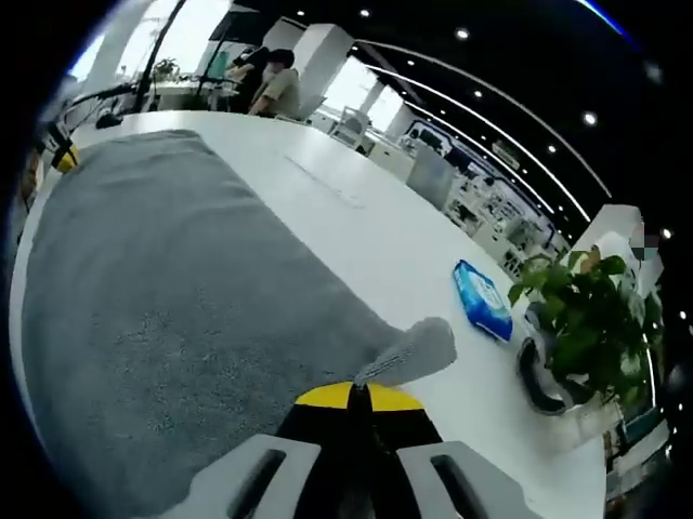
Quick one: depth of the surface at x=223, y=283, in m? Approx. 0.170 metres
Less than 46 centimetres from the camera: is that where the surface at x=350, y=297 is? Yes
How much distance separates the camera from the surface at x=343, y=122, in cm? Approx. 242.2 centimetres
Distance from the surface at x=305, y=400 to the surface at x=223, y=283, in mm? Approx. 132 millimetres
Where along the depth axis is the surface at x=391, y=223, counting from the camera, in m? Approx. 0.476 metres
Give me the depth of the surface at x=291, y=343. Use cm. Approx. 16.8 centimetres
